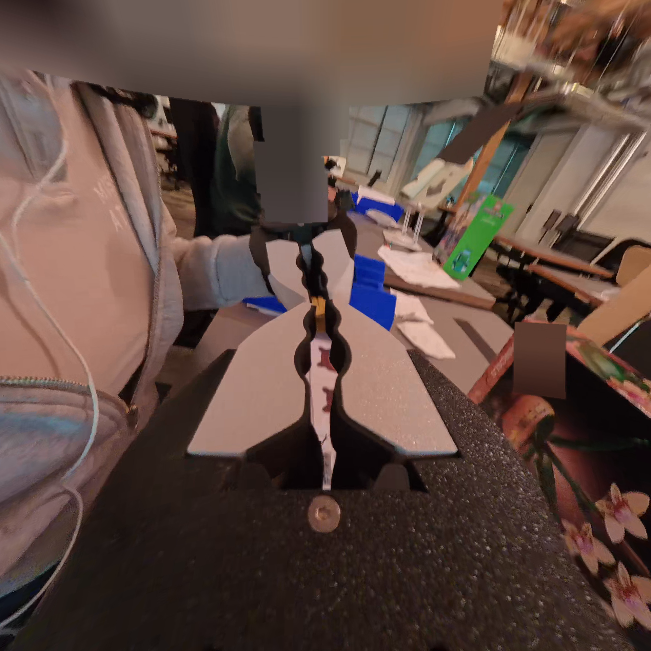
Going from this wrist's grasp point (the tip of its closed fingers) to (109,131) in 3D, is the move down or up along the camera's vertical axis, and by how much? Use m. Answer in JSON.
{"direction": "up", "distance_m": 0.133}

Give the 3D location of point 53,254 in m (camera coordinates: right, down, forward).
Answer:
(-0.158, -0.041, 0.159)

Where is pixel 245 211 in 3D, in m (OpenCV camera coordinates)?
(-0.279, -0.402, 0.960)

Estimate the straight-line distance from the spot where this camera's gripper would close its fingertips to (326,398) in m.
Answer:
0.257

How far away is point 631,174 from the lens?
4.143m

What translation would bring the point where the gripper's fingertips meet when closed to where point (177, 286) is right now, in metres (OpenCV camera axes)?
(-0.146, -0.029, 0.130)

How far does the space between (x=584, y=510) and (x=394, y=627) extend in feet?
0.893

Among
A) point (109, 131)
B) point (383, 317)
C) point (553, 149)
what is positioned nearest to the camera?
point (109, 131)

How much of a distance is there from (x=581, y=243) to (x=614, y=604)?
3.463 meters

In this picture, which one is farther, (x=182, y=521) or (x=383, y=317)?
(x=383, y=317)

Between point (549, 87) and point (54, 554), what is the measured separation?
630.1cm

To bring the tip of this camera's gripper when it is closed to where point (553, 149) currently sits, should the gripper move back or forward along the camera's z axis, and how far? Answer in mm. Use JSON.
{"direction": "forward", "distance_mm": 4825}

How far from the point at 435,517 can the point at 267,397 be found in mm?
47

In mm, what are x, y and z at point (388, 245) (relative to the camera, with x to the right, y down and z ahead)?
(244, -308, 1058)

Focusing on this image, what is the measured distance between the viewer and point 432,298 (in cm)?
82.6

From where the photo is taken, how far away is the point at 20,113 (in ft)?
0.452

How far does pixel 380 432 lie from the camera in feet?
0.221

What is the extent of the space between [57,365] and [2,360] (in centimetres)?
2.7

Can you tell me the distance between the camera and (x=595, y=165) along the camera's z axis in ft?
14.952

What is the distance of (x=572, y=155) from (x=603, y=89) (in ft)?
3.096

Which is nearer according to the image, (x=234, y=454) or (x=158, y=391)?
(x=234, y=454)

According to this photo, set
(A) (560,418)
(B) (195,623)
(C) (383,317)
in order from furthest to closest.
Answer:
(C) (383,317) > (A) (560,418) > (B) (195,623)

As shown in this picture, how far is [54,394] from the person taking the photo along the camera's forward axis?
14.3cm

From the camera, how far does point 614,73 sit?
3.539m

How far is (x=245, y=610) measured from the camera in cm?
3.9

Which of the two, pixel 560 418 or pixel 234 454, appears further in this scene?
pixel 560 418

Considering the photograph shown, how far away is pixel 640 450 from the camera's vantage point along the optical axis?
0.606 ft
